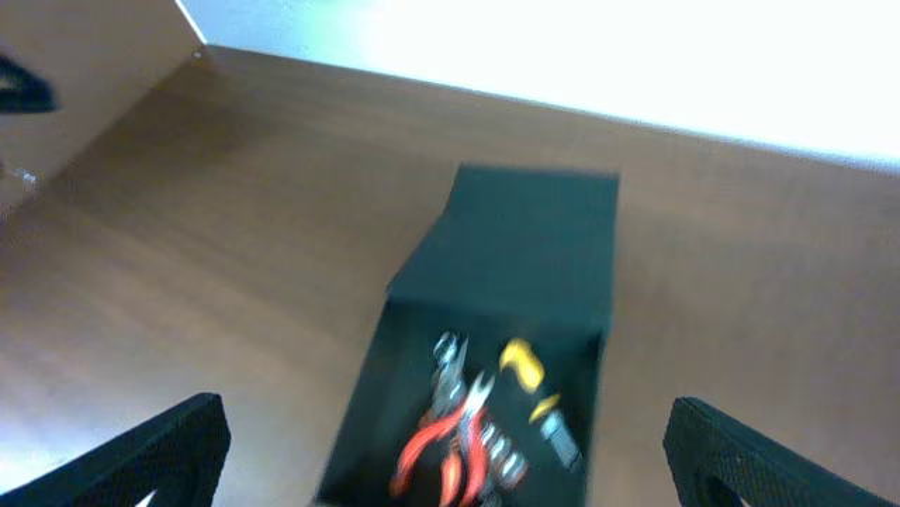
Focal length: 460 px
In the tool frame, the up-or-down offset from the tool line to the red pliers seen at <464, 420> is two hundred twenty-five millimetres down.
